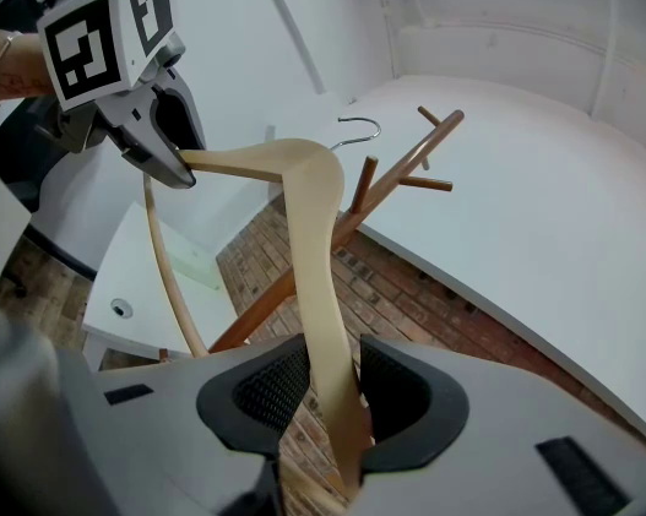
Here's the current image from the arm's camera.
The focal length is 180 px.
Camera distance of pixel [227, 132]? (Unit: meters) Round it. Just the number.

0.90

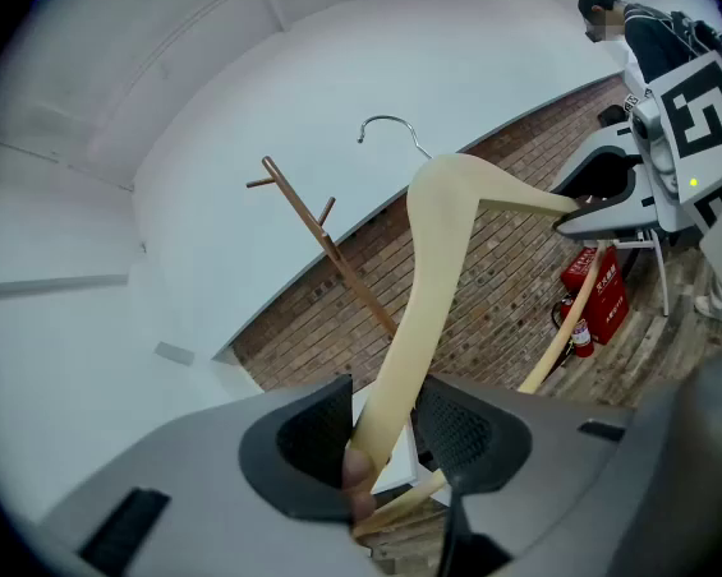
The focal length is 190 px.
Camera distance of pixel [440, 346]? (Unit: meters) Round it. Just the number.

0.93

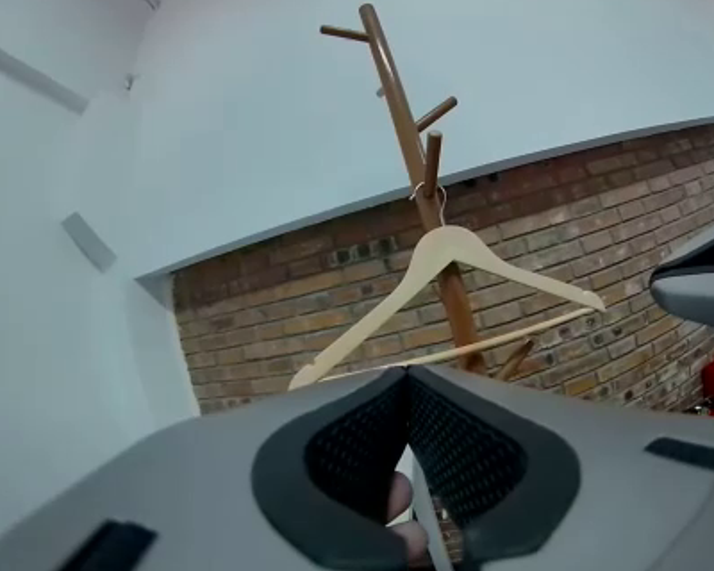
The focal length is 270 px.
Camera distance of pixel [268, 77]? (Unit: meters) Round it. Just the number.

0.71

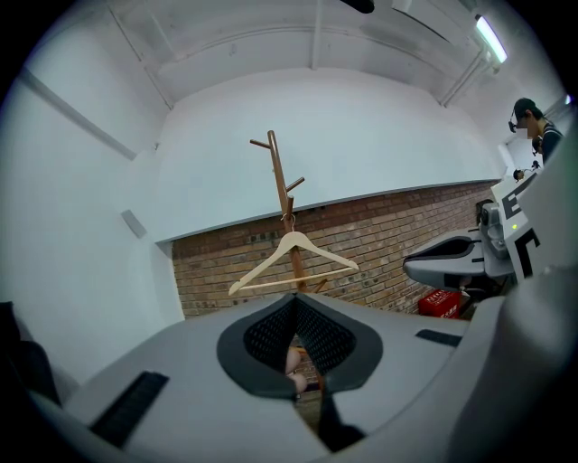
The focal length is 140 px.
Camera distance of pixel [297, 121]? (Unit: meters) Round it. Just the number.

0.85

